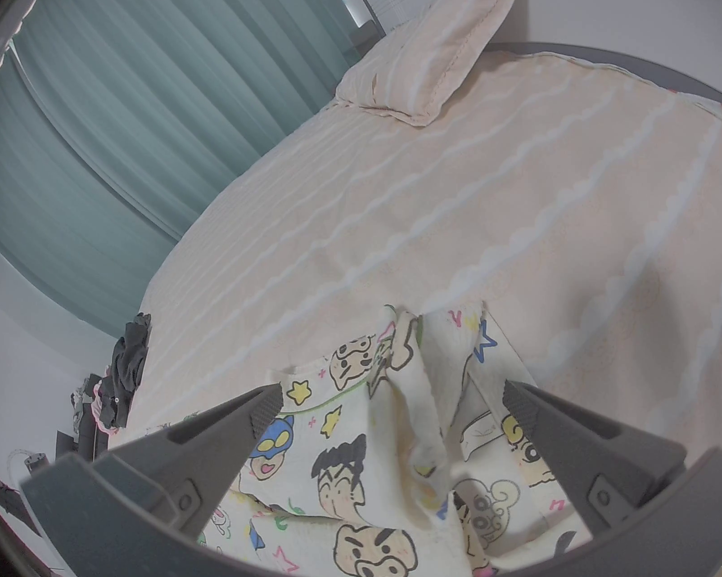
Query: Estimate, in the real 3D scene, the distance from point (x=196, y=221) to point (x=338, y=121). Measure in cm. Return JSON.
Result: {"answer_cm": 103.4}
Query: I need to know: is point (x=479, y=266) nearer the camera than point (x=338, y=121) is? Return JSON.
Result: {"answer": true}
Query: which is nearer, point (x=564, y=155) or point (x=229, y=144)
Return JSON.
Result: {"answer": "point (x=564, y=155)"}
Query: Distance between point (x=479, y=266) and point (x=190, y=291) please
Measure in cm. Return JSON.
Result: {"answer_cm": 64.4}
Query: Where along the depth axis is point (x=196, y=221), counting from the camera (cm)? Return JSON.
Result: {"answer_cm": 113.9}
Query: 3 cm: is point (x=255, y=413) farther than that from the camera? Return JSON.
Result: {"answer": true}
